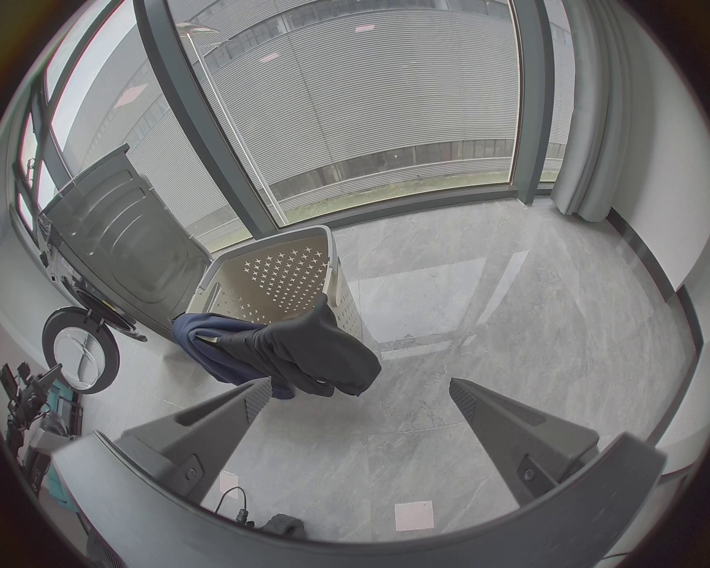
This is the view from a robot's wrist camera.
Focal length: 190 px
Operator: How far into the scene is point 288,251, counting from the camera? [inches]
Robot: 18.7
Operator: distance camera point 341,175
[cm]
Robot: 88.6
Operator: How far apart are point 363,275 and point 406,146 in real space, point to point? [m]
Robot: 0.652
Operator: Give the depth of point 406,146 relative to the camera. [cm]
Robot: 77.7
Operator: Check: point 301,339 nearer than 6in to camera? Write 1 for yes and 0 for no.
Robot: 0
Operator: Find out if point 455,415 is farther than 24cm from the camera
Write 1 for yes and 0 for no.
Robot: 1
